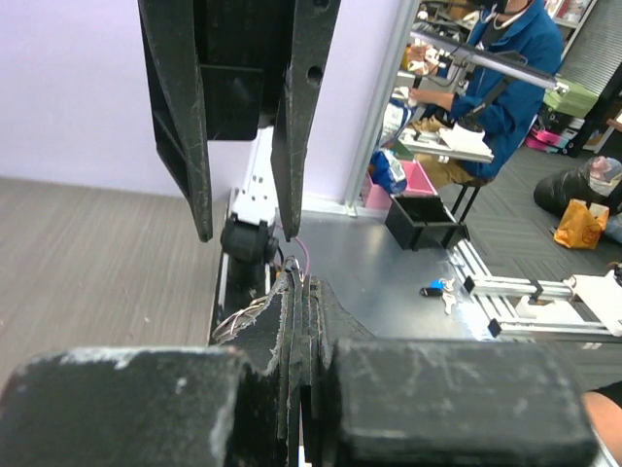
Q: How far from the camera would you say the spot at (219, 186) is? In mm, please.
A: 899 millimeters
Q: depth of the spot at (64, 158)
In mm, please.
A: 817 millimeters
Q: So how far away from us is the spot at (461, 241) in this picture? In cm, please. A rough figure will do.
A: 93 centimeters
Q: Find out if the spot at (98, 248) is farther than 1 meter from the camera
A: Nope
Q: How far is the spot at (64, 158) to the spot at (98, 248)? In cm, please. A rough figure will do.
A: 27 centimeters
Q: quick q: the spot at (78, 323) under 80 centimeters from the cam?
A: Yep
